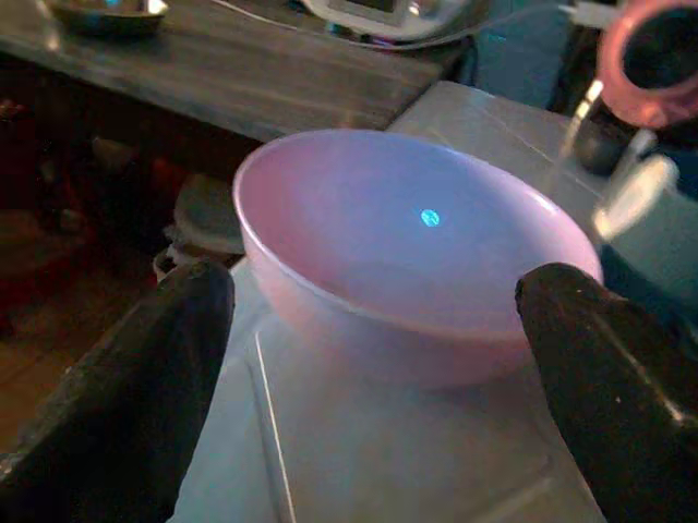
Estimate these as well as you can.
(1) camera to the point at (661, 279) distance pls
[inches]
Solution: Estimated at 6.6 inches.
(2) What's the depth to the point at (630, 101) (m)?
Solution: 0.498 meters.
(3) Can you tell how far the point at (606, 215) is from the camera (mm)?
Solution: It's roughly 191 millimeters from the lens.
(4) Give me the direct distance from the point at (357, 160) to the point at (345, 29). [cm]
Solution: Best guess: 53.3 centimeters.
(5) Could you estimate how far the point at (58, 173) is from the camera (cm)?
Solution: Looks like 88.1 centimeters.
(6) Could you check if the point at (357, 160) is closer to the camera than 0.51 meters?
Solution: Yes
